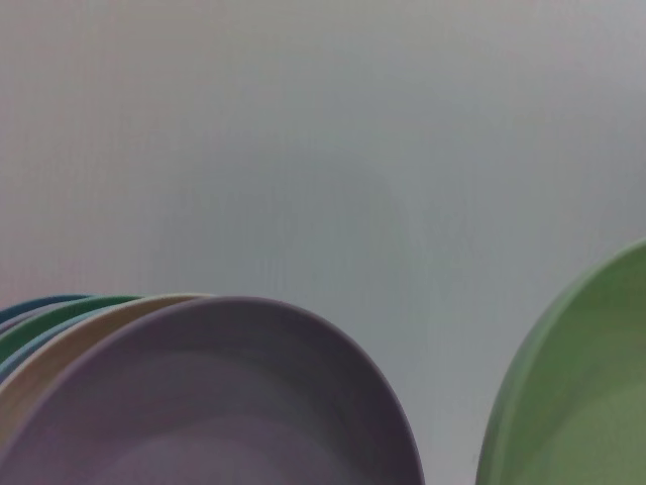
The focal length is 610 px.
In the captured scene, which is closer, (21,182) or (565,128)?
(21,182)

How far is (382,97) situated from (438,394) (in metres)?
0.229

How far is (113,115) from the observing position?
0.420 metres

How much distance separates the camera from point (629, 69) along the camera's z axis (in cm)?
53.9

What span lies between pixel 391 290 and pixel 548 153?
0.181 m

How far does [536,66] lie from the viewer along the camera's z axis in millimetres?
516

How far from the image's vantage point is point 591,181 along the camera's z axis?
0.515 meters

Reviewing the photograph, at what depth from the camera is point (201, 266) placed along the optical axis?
1.389 feet

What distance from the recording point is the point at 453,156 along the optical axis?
485 mm

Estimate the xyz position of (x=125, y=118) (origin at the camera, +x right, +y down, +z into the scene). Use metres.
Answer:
(-0.130, -0.086, 0.421)

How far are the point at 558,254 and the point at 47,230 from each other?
14.99 inches

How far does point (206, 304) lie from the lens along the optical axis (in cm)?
24.6

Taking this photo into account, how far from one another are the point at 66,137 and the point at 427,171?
0.856 ft

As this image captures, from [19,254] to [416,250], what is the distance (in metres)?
0.274

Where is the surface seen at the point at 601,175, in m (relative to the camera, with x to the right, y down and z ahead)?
(0.237, -0.058, 0.518)

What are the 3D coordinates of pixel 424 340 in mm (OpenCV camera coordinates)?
(81, 71, 459)

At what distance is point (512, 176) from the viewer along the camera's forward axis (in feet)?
1.628

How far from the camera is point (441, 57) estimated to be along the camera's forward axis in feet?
1.618

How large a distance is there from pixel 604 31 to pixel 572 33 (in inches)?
1.27

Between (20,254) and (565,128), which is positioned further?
(565,128)
